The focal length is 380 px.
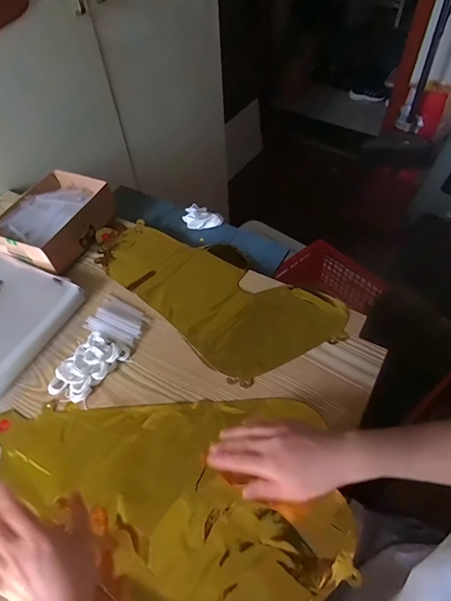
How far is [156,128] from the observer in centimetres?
152.4

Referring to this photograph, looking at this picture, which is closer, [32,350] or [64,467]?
[64,467]

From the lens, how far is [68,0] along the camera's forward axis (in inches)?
29.98

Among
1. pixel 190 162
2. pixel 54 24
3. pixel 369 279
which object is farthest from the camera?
pixel 190 162

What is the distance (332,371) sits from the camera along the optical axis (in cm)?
52.5

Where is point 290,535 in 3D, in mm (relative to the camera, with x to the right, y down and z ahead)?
(71, 254, 410)

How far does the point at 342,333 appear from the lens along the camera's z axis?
556 millimetres

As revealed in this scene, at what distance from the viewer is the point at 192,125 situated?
61.51 inches

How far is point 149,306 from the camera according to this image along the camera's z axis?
601mm

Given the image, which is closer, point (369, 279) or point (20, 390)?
point (20, 390)

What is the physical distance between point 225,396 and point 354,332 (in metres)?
0.214

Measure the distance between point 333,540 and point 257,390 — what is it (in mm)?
185

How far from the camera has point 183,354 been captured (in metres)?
0.547

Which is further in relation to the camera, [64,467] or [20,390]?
[20,390]

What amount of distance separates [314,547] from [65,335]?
434mm

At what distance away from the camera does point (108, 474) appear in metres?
0.453

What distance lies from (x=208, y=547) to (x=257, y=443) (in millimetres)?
121

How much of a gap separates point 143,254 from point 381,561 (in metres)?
0.567

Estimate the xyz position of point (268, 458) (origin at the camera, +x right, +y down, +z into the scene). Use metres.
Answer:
(0.044, 0.164, 0.393)

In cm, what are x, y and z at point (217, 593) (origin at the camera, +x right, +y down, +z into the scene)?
(-0.8, 29.4, 38.0)

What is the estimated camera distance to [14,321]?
1.886 feet

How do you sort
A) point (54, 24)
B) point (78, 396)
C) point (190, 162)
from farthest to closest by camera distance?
point (190, 162)
point (54, 24)
point (78, 396)

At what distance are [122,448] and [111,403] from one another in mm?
66
